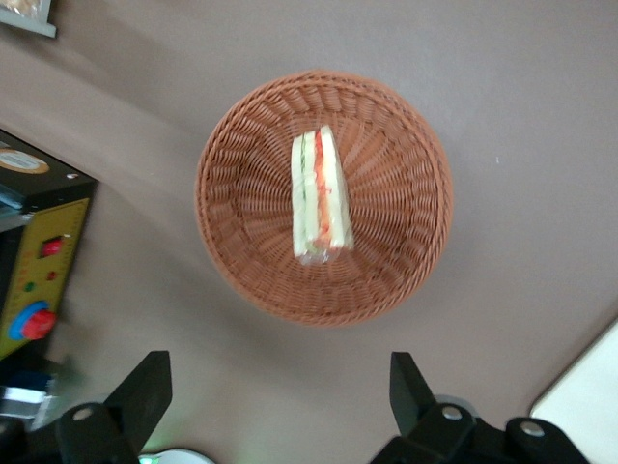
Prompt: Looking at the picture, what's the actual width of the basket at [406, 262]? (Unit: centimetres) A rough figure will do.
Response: 29 centimetres.

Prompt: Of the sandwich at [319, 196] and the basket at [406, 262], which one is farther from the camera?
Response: The basket.

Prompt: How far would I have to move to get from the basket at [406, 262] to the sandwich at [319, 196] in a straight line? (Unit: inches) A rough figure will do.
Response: 6 inches.

